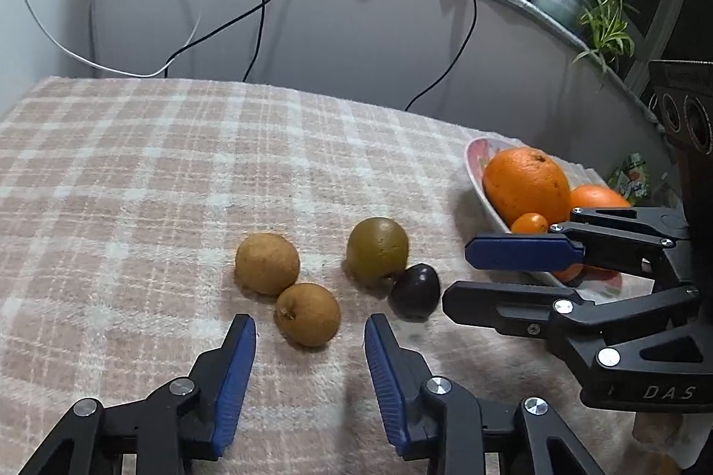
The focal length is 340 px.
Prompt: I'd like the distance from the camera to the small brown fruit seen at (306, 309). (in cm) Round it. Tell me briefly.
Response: The small brown fruit seen at (306, 309) sits 13 centimetres from the camera.

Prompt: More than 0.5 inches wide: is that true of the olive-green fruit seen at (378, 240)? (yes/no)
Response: yes

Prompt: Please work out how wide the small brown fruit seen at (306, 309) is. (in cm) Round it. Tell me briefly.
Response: Width-wise, the small brown fruit seen at (306, 309) comes in at 3 centimetres.

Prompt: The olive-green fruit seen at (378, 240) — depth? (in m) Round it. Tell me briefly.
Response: In camera coordinates, the olive-green fruit seen at (378, 240) has a depth of 0.15 metres.

